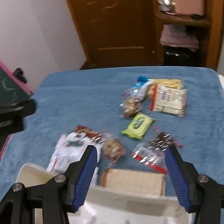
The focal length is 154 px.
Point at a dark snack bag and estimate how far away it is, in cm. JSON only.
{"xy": [159, 142], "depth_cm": 31.8}
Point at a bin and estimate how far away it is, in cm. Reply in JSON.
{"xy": [130, 209], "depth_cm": 24.4}
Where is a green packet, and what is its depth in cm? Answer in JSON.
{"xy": [137, 124], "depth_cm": 35.0}
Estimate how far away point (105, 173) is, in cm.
29.0
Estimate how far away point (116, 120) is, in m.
0.384
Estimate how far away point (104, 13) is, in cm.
128.2
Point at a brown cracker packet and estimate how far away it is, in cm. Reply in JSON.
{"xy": [134, 180], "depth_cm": 27.0}
